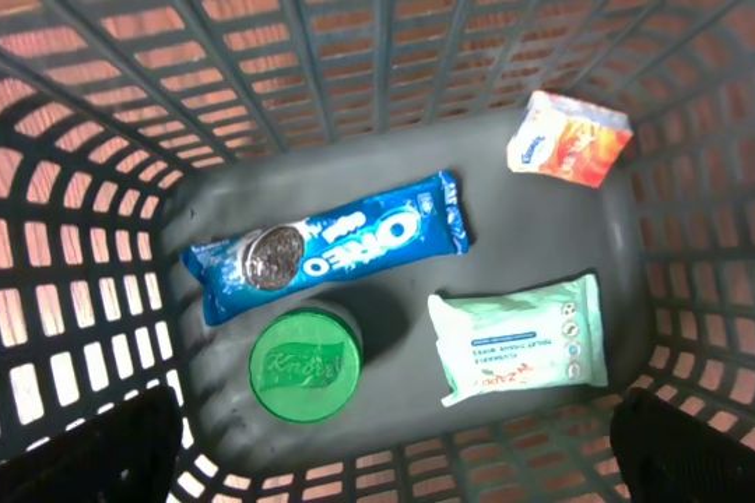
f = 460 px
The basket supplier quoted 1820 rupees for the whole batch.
Work out how far left or right the pale green wipes packet near (520, 337) is from the claw.
The TCP must translate sideways to align with the pale green wipes packet near (520, 337), by 94 mm to the right.

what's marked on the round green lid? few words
The Knorr logo

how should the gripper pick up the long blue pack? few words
Gently, so the cookies don't break

Am I, at my fingertips, closer than 150 mm to the small orange-and-white carton near (572, 140)? Yes or no?
No.

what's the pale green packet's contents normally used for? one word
Cleaning

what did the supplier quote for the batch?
The supplier quoted 1820 rupees.

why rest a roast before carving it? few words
So it keeps its juices

